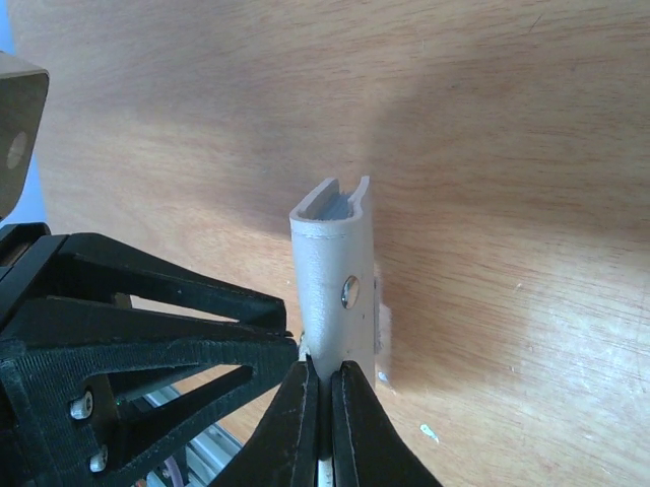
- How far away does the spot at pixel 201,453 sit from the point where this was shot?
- 337 millimetres.
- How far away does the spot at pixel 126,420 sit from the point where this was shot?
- 133 millimetres.
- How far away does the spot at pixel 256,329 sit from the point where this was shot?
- 139 millimetres.
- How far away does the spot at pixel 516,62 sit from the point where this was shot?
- 120 millimetres.
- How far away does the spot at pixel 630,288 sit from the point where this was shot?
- 112 millimetres.
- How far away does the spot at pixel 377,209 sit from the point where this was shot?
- 166 millimetres.
